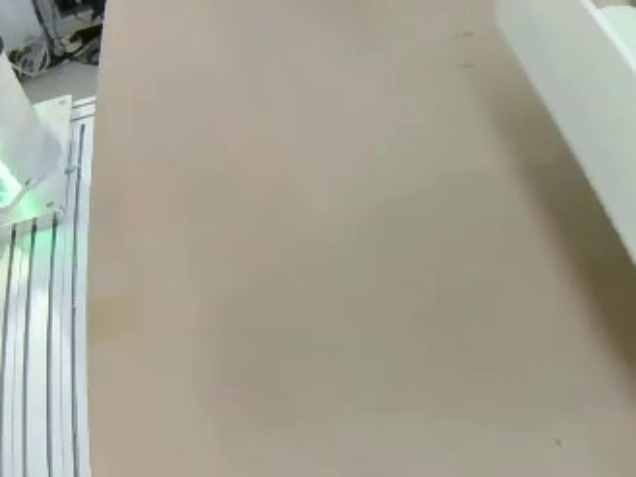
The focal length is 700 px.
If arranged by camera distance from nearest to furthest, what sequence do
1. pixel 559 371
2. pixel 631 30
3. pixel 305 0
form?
1. pixel 631 30
2. pixel 559 371
3. pixel 305 0

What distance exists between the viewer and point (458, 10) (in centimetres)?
80.4

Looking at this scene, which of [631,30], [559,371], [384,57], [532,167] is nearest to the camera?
[631,30]

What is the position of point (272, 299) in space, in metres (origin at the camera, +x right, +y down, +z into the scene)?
(-0.038, 0.050, 0.577)

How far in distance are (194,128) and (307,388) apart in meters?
0.328

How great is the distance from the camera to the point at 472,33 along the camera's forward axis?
0.774 meters

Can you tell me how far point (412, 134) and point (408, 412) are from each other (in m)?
0.292

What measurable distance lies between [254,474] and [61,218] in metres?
0.524

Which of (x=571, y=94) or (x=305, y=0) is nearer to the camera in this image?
(x=571, y=94)

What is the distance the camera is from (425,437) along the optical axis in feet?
1.590

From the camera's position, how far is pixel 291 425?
1.657 ft

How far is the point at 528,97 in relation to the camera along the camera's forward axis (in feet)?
2.277

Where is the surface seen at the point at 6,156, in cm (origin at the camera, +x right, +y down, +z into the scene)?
(-41.0, -11.1, 85.4)

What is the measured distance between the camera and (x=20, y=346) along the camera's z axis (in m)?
0.757

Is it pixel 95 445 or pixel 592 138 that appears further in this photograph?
pixel 95 445

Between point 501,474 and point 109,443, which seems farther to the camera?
point 109,443

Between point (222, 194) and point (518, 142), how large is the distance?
11.40 inches

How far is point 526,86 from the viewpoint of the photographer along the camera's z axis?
0.705 m

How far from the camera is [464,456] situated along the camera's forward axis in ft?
1.545

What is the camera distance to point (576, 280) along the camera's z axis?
1.806ft

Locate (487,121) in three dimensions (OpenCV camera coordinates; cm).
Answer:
(16.8, -11.9, 68.0)

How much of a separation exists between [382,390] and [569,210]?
9.47 inches

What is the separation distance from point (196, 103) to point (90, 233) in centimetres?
19.1
